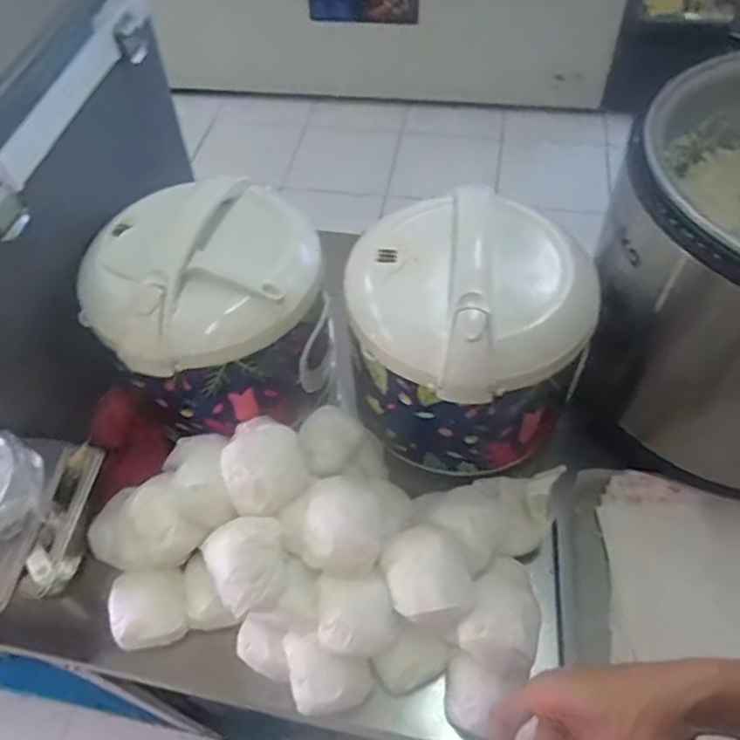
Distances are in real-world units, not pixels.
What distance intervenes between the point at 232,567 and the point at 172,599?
0.373 ft

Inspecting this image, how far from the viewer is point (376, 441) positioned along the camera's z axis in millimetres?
716

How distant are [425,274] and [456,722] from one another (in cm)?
42.0

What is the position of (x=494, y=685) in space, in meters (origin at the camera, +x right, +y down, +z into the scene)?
(0.109, 0.276, 0.555)

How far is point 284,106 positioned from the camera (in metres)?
2.605

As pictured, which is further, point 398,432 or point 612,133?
point 612,133

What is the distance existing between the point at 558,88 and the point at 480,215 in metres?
2.210

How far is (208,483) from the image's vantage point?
0.591 m

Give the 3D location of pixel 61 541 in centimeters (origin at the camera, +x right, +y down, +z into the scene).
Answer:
(-29.2, 16.2, 59.8)

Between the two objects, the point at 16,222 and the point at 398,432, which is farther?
the point at 398,432

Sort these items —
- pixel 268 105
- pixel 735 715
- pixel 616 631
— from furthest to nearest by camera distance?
pixel 268 105 → pixel 616 631 → pixel 735 715

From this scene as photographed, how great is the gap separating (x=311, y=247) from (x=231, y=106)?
2258mm

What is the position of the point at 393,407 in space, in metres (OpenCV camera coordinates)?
(0.024, 0.038, 0.652)

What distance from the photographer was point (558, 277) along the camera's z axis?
0.632 meters

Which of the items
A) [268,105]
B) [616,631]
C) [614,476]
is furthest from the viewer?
[268,105]

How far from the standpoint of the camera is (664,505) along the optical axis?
0.692 metres

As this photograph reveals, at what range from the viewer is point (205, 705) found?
114.0 cm

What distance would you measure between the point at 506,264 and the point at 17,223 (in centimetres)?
46.1

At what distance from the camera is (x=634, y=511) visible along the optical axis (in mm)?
691

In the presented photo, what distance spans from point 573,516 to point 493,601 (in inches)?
7.02

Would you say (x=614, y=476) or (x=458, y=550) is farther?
(x=614, y=476)

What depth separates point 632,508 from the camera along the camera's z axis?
27.30 inches

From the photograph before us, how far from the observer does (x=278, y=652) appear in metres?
0.595
